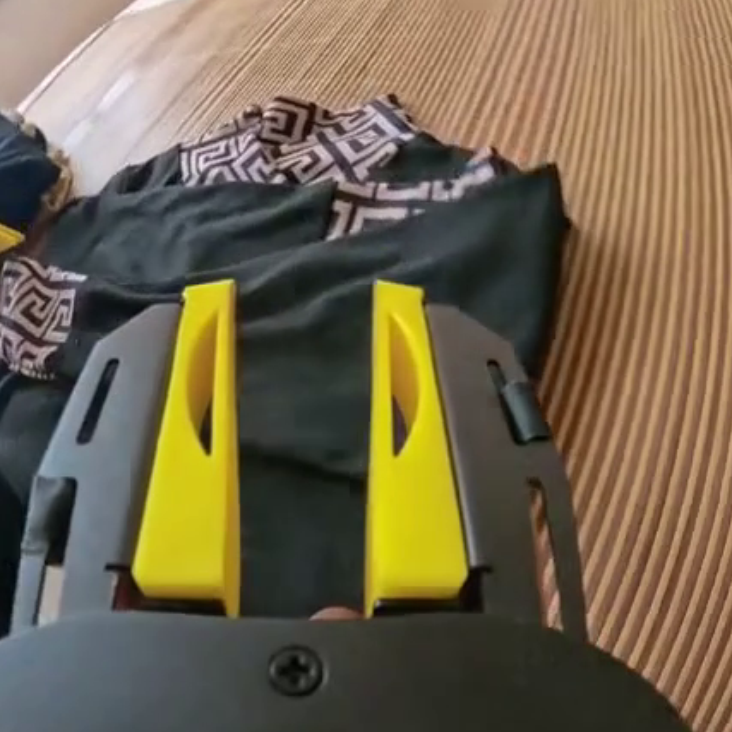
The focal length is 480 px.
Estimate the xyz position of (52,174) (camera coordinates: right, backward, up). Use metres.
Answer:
(-0.395, -0.490, 0.237)

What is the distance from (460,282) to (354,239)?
0.080 metres

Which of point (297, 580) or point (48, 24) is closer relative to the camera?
point (297, 580)

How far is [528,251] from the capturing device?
0.807ft

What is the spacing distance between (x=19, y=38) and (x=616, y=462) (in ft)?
6.514

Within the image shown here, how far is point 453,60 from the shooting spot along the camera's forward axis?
0.422 meters

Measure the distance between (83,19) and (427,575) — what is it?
6.644ft

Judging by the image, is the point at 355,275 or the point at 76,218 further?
the point at 76,218

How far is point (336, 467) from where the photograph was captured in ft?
0.832

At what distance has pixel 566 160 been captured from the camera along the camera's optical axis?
32.3cm

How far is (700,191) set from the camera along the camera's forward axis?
27.6 centimetres

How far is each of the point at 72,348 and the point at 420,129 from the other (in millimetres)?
353

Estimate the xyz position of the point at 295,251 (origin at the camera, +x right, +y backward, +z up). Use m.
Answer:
(-0.047, -0.312, 0.076)

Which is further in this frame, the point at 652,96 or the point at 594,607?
the point at 652,96

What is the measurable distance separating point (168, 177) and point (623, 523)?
18.80 inches

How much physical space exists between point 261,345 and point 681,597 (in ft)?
0.890

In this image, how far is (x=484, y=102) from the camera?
0.379m

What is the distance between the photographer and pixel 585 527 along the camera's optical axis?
224 mm

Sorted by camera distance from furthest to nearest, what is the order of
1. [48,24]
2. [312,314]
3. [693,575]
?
[48,24] > [312,314] > [693,575]

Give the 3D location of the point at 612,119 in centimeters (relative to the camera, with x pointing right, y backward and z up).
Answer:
(20.4, -32.7, 18.7)

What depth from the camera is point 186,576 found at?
0.062 m

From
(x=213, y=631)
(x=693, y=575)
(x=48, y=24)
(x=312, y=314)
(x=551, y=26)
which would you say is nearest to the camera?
(x=213, y=631)

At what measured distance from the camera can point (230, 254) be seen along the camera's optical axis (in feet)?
1.141
